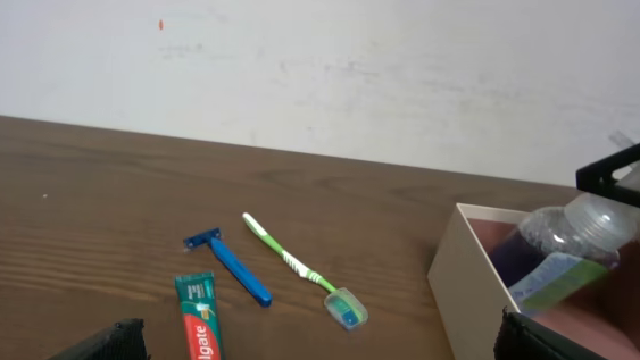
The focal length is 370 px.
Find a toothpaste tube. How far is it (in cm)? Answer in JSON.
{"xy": [193, 285], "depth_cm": 31.9}
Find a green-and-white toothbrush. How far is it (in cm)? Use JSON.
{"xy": [342, 304], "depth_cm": 32.1}
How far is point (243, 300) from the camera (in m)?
0.33
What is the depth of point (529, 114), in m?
0.60
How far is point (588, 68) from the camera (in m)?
0.56
